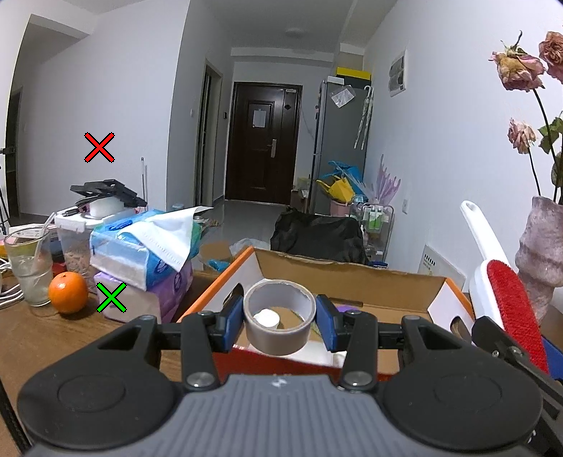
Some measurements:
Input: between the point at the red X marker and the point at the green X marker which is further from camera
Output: point at the red X marker
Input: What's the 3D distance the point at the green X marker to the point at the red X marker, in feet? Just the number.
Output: 9.4
